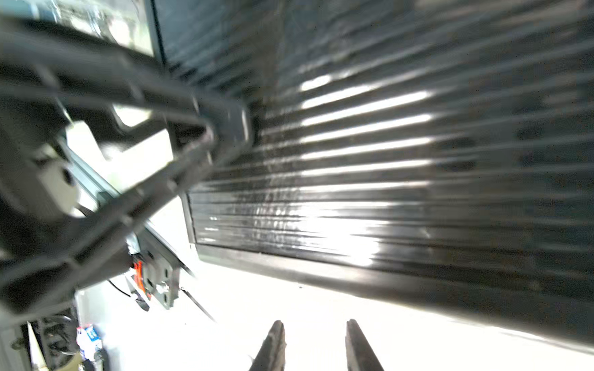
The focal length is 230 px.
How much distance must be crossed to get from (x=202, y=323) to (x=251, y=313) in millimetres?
88

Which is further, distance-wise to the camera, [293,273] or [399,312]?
[293,273]

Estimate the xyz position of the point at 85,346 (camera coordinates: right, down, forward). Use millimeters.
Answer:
(-444, 316, 485)

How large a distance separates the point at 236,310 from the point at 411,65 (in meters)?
0.218

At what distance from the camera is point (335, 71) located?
0.105m

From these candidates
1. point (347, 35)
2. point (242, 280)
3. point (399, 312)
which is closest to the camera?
point (347, 35)

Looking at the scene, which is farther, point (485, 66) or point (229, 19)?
point (229, 19)

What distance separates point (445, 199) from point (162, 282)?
29.0cm

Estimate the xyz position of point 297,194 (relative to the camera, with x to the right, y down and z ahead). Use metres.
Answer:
(0.000, 0.005, 0.138)

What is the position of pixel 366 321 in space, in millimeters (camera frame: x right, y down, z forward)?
(43, 78, 136)

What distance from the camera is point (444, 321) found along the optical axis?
4.44 inches

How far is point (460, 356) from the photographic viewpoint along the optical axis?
11.0 cm

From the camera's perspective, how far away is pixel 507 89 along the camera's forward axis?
0.081 metres

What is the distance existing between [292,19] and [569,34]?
10.1cm

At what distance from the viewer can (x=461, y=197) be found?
9.6 centimetres

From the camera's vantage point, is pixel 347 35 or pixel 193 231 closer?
pixel 347 35

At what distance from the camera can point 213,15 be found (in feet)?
0.405

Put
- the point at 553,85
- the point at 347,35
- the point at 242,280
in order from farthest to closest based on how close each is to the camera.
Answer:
the point at 242,280 > the point at 347,35 > the point at 553,85

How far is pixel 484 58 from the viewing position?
0.272 feet

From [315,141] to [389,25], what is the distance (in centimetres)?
5.4

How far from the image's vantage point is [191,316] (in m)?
0.259

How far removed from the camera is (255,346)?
73 mm

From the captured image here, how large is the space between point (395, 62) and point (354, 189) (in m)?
0.055
